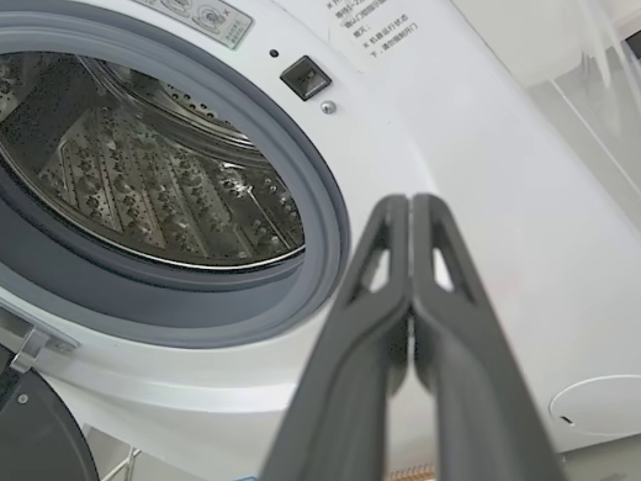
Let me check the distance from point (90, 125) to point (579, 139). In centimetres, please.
Best guess: 64.9 centimetres.
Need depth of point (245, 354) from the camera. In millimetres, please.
585 millimetres, roughly.
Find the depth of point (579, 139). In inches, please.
Point (579, 139) sits about 13.5 inches away.
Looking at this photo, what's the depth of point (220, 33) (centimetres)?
Estimated at 33.4 centimetres.
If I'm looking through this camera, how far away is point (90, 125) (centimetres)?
It's roughly 80.4 centimetres from the lens.
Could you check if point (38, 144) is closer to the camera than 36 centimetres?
nope
